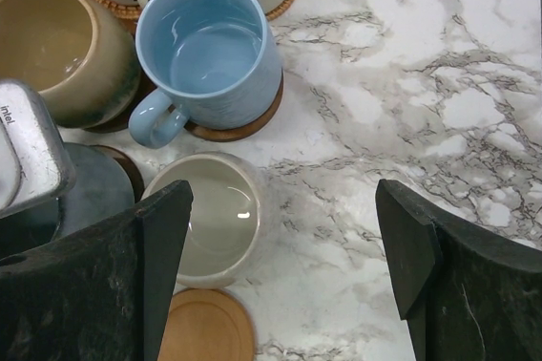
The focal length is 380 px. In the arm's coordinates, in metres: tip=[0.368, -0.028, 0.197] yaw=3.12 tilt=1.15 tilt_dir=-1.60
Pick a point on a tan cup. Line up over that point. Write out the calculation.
Tan cup: pixel (60, 43)
Where the gripper would land: (286, 216)
Offset right in the image ≈ -0.188 m
Offset up in the image ≈ 0.139 m
Image right, in the arm's axes = (cos(yaw), sin(yaw)) = (cos(3.12), sin(3.12)) = (-1.000, 0.022)
Image up, in the arm's axes = (-sin(yaw), cos(yaw)) = (-0.022, -1.000)
Move = offset right × image right + offset up × image up = -0.188 × (-1.000, 0.022) + 0.139 × (-0.022, -1.000) = (0.185, -0.143) m
Goal = tip + move = (0.368, -0.028) + (0.185, -0.143) = (0.553, -0.171) m
Length of the move = √(0.185² + (-0.143)²) = 0.234 m
Already lined up (within 0.02 m)? 0.234 ≥ 0.02, so no
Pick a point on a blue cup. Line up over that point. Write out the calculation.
Blue cup: pixel (206, 47)
Where the gripper would land: (286, 216)
Offset right in the image ≈ -0.071 m
Offset up in the image ≈ 0.146 m
Image right, in the arm's axes = (cos(yaw), sin(yaw)) = (cos(3.12), sin(3.12)) = (-1.000, 0.022)
Image up, in the arm's axes = (-sin(yaw), cos(yaw)) = (-0.022, -1.000)
Move = offset right × image right + offset up × image up = -0.071 × (-1.000, 0.022) + 0.146 × (-0.022, -1.000) = (0.068, -0.148) m
Goal = tip + move = (0.368, -0.028) + (0.068, -0.148) = (0.436, -0.176) m
Length of the move = √(0.068² + (-0.148)²) = 0.163 m
Already lined up (within 0.02 m)? 0.163 ≥ 0.02, so no
